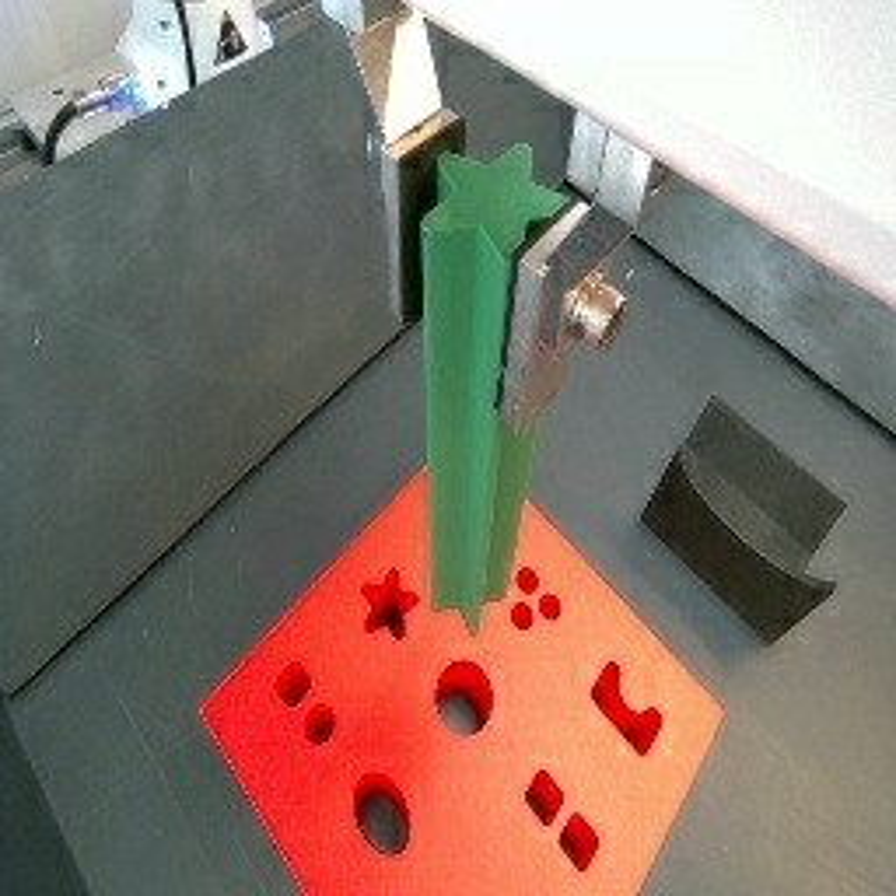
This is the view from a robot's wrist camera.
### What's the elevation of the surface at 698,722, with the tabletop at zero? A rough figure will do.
0.05 meters

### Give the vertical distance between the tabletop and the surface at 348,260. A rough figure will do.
0.06 meters

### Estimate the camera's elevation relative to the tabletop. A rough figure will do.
0.39 meters

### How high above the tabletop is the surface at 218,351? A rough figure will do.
0.06 meters

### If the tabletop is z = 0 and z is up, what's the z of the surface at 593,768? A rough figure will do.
0.05 meters

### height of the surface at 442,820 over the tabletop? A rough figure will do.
0.05 meters

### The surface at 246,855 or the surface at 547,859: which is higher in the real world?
the surface at 547,859

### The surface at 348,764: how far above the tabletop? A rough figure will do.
0.05 meters

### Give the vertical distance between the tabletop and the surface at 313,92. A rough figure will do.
0.14 meters

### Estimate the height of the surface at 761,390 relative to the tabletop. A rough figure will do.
0.00 meters

